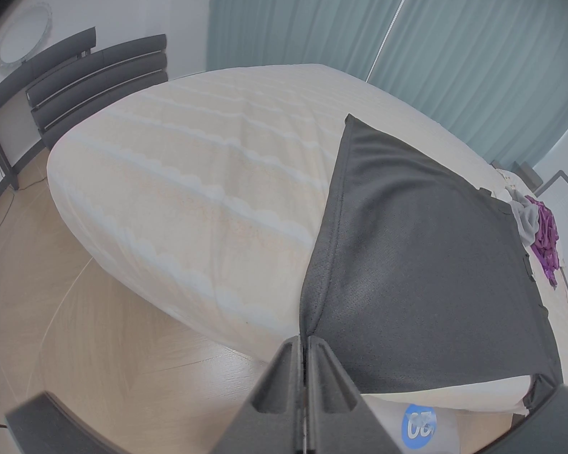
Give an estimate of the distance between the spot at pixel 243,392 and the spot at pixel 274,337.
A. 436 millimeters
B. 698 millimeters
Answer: A.
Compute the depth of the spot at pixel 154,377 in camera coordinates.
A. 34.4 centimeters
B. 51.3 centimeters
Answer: A.
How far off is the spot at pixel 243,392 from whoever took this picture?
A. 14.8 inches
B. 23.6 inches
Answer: A.
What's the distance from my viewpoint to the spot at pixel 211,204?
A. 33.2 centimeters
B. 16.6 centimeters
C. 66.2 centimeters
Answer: B.
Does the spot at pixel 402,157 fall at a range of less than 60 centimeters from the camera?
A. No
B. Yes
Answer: B.
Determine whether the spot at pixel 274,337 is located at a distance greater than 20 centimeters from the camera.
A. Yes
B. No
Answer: B.
